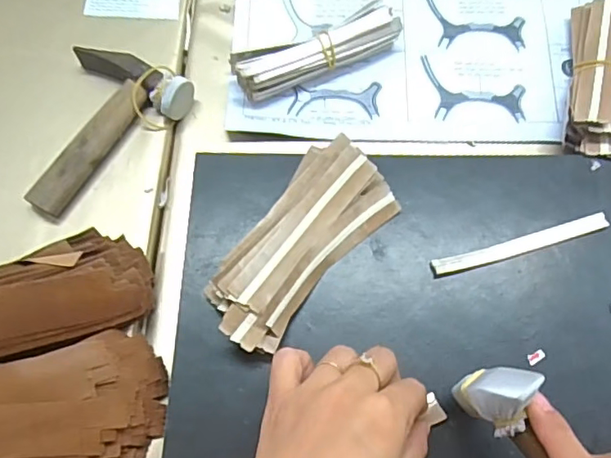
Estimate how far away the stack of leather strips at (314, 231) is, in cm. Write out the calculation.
Opposite edges: (371, 161), (220, 331)
Actual span ≈ 14.5 cm
Span in pixels = √((371 - 220)² + (331 - 161)²) = 227 px
Focal length ≈ 550 px
Depth = focal length · actual span / span in pixels = 550 · 14.5 / 227 = 35.1 cm
